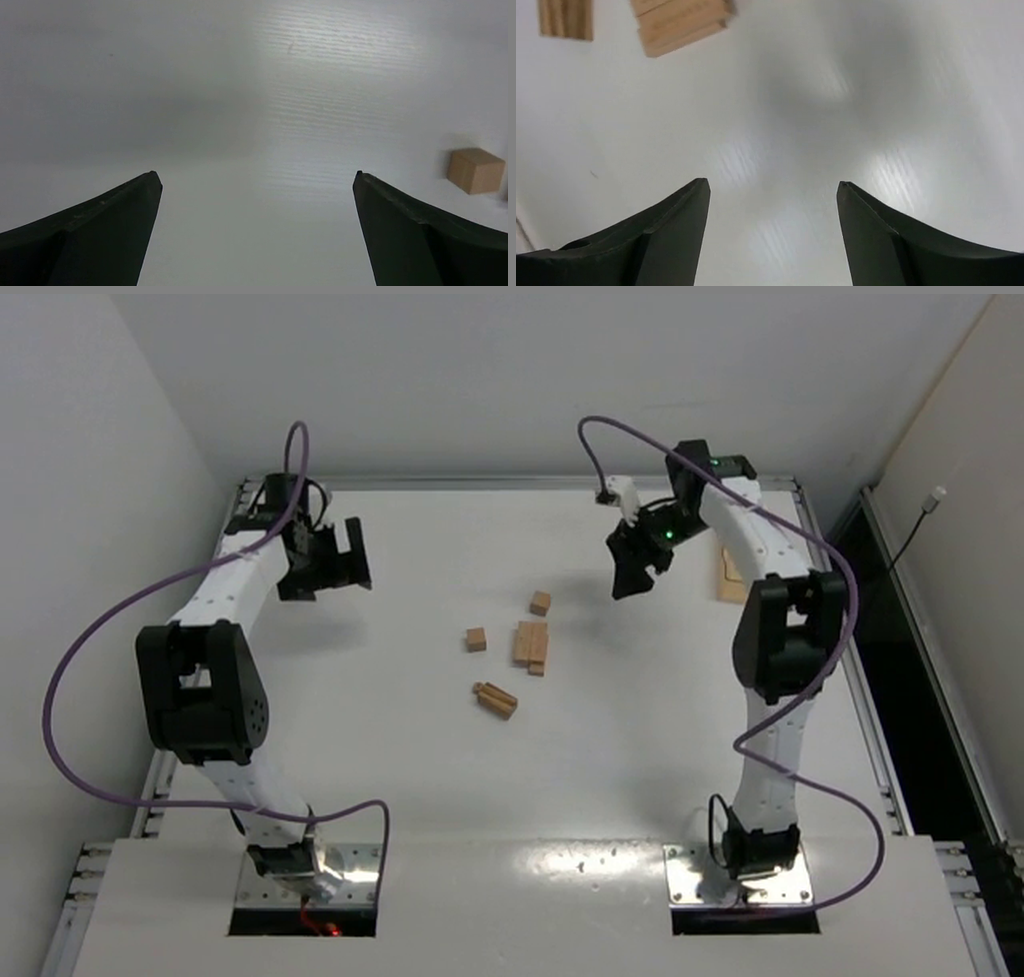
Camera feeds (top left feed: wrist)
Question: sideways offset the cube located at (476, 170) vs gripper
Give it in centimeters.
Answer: 18.0 cm to the right.

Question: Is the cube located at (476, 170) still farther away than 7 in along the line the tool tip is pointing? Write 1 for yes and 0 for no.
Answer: 0

